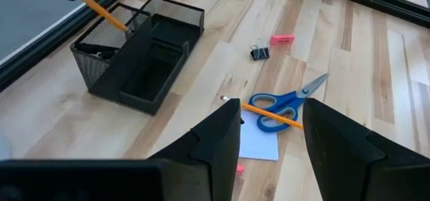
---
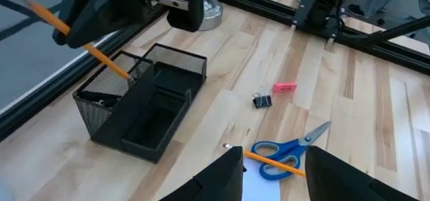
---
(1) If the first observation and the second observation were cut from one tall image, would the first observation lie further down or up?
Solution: Down
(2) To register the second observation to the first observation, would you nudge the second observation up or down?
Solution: Up
